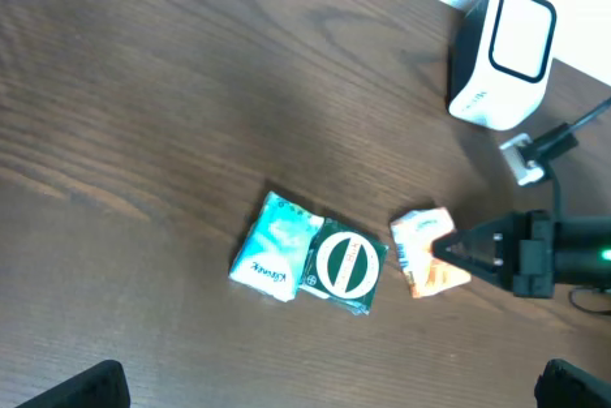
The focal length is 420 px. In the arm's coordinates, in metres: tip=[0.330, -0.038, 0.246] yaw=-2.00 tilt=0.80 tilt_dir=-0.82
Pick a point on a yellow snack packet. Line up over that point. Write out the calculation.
Yellow snack packet: at (422, 226)
Where the gripper would land: (205, 360)
Offset right in the picture: about 0.182 m
Offset up in the picture: about 0.122 m
Picture right, in the arm's axes = (cos(yaw), sin(yaw)) = (cos(-2.00), sin(-2.00)) = (-0.416, -0.909)
Picture up, in the arm's axes = (-sin(yaw), cos(yaw)) = (0.909, -0.416)
Move = offset right * picture right + offset up * picture up = 0.182 * (-0.416, -0.909) + 0.122 * (0.909, -0.416) = (0.035, -0.216) m
Target = tip + move = (0.330, -0.038) + (0.035, -0.216) = (0.365, -0.254) m
Distance to move = sqrt(0.035^2 + (-0.216)^2) = 0.219 m
Lined up before the move (within 0.02 m)? 0.219 >= 0.02, so no
